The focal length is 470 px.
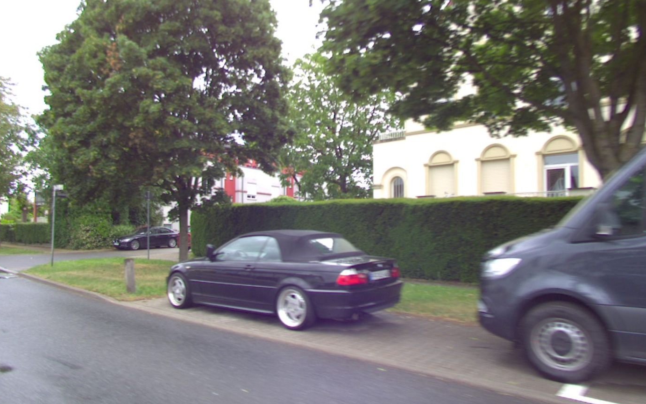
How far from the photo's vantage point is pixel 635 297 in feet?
13.1

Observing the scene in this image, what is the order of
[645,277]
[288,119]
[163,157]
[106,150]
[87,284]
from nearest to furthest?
1. [645,277]
2. [87,284]
3. [106,150]
4. [163,157]
5. [288,119]

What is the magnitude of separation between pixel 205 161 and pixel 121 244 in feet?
58.5

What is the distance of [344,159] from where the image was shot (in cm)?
2975

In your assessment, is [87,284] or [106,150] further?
[106,150]

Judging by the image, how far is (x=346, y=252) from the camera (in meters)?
6.82

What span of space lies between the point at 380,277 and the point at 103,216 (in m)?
27.7

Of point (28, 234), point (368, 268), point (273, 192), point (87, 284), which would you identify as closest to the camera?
point (368, 268)

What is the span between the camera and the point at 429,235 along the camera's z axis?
13.5 meters

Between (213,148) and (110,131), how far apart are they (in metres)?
4.83

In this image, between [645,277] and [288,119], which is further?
[288,119]

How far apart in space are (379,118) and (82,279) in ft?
74.0

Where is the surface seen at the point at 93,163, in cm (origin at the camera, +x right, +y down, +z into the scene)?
(-622, -102, 1240)

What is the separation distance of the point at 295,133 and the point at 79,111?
6.54m

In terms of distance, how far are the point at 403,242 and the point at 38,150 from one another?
26.3m

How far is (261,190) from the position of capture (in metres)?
49.3

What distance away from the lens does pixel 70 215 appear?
95.6ft

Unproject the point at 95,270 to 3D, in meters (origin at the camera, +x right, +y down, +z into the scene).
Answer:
(-7.20, 2.10, 14.38)

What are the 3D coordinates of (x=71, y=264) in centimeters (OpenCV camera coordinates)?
(-925, 225, 1671)

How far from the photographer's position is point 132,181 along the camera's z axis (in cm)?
1455

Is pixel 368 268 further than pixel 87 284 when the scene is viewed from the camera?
No

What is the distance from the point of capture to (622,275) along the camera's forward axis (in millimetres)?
4099

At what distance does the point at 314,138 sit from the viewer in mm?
27618
